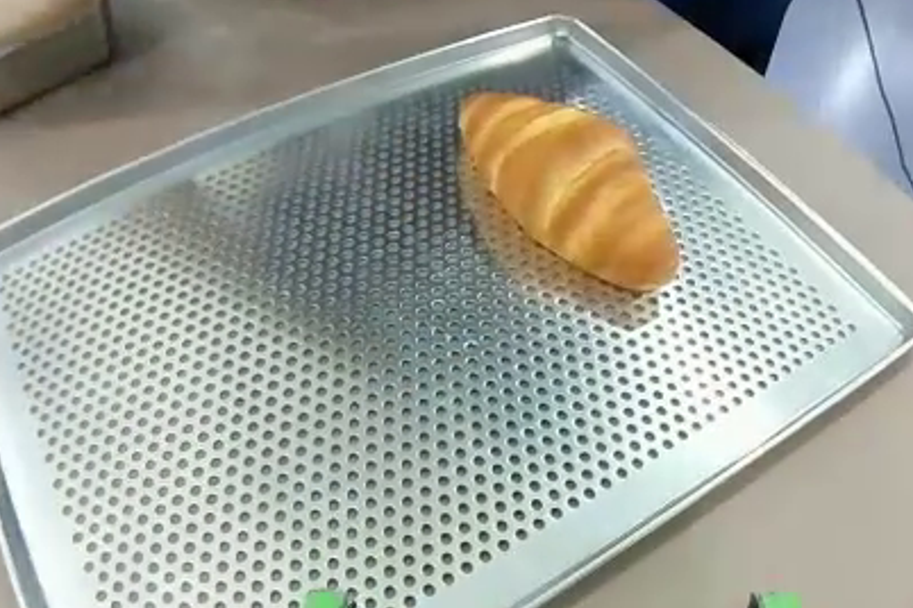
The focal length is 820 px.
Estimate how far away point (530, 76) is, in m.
0.470
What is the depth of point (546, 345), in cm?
35.6
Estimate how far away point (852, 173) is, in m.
0.451
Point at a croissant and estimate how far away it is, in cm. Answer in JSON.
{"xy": [571, 182], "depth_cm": 35.8}
